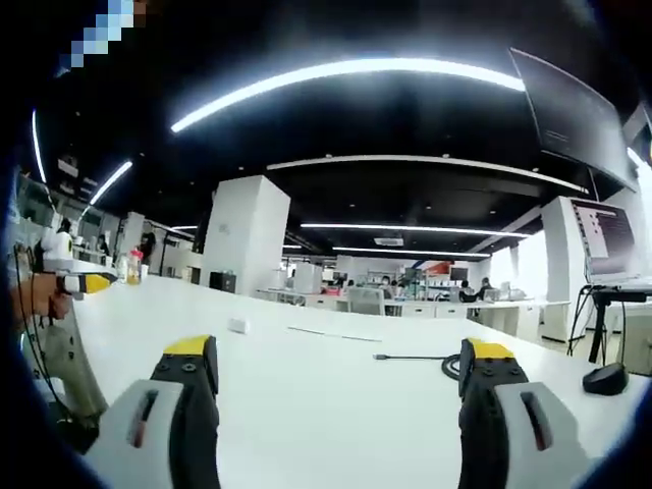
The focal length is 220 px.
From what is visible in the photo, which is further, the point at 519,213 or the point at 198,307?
the point at 519,213

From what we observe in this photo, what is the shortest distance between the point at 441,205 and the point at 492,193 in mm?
1128

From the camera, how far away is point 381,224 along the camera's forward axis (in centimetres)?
503.5

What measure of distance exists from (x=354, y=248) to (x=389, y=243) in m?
0.918

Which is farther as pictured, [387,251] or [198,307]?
[387,251]

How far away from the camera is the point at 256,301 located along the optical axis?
1282mm

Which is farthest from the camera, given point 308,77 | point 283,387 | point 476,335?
point 308,77

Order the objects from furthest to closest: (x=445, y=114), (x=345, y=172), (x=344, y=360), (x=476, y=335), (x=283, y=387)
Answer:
(x=345, y=172), (x=445, y=114), (x=476, y=335), (x=344, y=360), (x=283, y=387)

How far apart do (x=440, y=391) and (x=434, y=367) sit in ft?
0.364

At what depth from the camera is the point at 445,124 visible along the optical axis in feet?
6.909

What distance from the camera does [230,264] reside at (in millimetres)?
3022

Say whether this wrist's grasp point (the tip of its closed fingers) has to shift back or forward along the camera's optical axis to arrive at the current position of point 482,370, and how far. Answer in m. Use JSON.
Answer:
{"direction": "back", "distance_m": 0.068}

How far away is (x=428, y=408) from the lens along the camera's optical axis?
19.0 cm

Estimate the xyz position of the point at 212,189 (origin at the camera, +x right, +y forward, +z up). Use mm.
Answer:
(-2663, 3889, 1246)

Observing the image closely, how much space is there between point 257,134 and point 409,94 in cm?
206.5

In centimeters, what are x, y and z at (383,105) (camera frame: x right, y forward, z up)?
(52.8, 203.2, 164.7)

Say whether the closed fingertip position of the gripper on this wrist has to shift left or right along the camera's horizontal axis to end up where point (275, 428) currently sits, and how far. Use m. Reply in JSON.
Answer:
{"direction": "left", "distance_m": 0.070}

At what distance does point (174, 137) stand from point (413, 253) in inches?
229.72

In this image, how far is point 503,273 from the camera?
4.796 metres

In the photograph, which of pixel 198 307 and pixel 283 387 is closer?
pixel 283 387

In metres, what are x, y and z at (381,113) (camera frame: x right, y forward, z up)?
(0.522, 2.158, 1.609)

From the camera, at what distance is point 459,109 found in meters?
1.811

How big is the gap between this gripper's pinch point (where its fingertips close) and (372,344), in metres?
0.440

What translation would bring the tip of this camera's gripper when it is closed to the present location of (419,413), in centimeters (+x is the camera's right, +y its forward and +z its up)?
(8.3, 5.4, -13.6)

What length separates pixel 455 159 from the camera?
2.438 meters

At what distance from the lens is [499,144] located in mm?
2090

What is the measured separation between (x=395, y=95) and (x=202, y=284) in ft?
12.835
